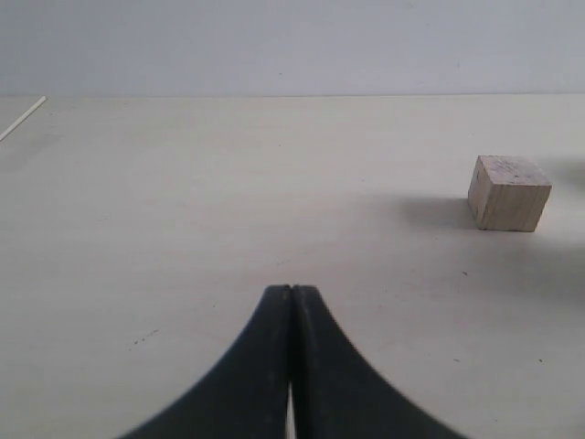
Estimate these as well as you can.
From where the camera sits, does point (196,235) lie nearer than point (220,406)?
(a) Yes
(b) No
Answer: (b) No
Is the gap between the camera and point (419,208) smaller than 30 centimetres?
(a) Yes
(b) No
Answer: (b) No
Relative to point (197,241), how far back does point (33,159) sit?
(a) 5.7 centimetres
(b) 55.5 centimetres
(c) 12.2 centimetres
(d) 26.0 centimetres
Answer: (c) 12.2 centimetres
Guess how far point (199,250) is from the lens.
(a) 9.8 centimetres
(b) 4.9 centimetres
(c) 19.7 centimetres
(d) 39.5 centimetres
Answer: (d) 39.5 centimetres
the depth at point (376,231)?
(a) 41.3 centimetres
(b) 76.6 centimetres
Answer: (a) 41.3 centimetres
